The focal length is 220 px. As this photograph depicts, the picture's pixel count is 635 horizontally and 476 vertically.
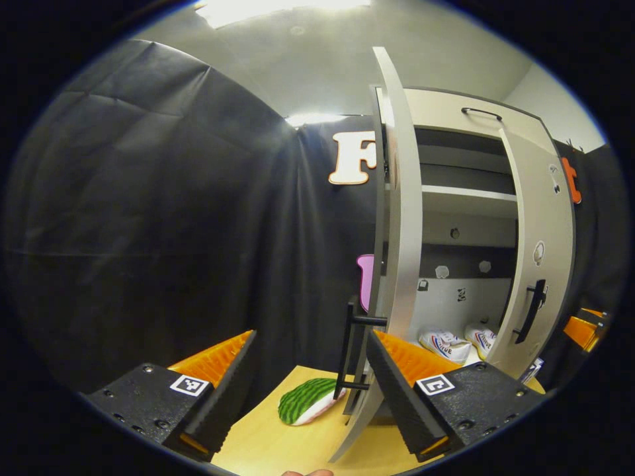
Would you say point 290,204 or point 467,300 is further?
point 290,204

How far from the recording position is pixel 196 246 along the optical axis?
1.548 ft

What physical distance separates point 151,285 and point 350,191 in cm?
81.8

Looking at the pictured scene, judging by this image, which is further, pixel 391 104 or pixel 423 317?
pixel 423 317

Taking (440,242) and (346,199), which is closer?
(440,242)

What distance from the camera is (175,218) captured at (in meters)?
0.406

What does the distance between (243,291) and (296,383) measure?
1.487 feet

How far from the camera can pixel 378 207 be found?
0.363m

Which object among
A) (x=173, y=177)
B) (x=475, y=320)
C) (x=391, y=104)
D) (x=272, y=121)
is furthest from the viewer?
(x=272, y=121)

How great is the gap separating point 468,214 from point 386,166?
386mm

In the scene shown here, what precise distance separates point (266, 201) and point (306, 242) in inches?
11.24

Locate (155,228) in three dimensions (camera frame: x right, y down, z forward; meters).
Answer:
(-0.343, -0.024, 0.355)

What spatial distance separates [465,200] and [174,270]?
2.260 feet

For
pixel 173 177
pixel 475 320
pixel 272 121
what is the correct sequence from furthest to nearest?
pixel 272 121 > pixel 475 320 > pixel 173 177

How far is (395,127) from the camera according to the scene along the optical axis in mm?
132

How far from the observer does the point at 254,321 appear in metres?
0.715

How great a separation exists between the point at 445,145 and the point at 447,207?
19.0cm

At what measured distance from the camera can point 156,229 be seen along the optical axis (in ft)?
1.171

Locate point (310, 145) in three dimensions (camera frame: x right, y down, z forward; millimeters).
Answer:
(-32, -524, 959)

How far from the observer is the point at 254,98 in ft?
2.066

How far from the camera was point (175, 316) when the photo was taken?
0.394 m

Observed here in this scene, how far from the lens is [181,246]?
427 millimetres

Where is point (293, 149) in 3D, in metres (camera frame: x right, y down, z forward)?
(-0.117, -0.497, 0.960)
